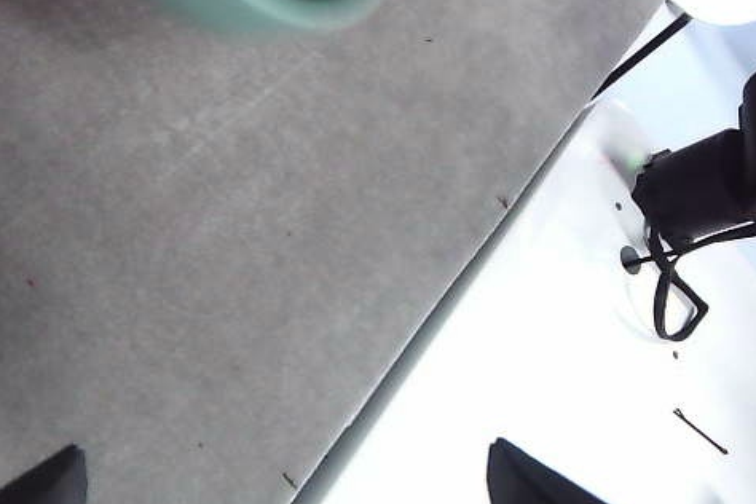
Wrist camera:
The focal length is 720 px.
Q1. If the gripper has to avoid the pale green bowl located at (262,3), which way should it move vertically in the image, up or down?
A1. down

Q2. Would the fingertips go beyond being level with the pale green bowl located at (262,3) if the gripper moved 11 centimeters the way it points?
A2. no

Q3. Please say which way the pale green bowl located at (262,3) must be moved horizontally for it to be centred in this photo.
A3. right

